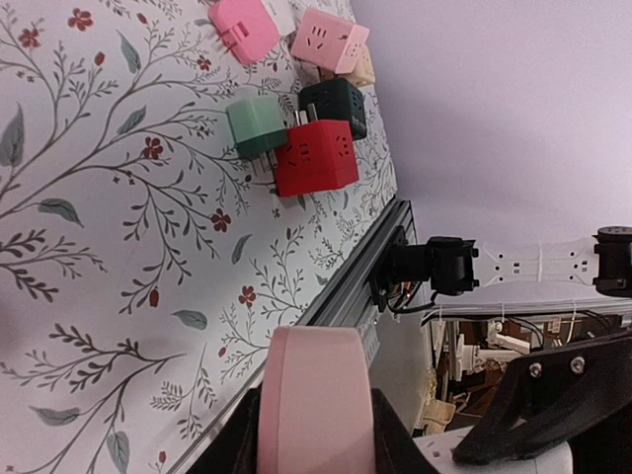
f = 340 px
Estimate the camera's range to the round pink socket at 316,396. About 7.7 cm.
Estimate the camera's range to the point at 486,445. About 7.6 cm.
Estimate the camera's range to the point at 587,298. About 60.5 cm.
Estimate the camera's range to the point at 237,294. About 24.6 cm.
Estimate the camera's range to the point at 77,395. About 13.0 cm.
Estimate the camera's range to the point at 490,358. About 120.4 cm.
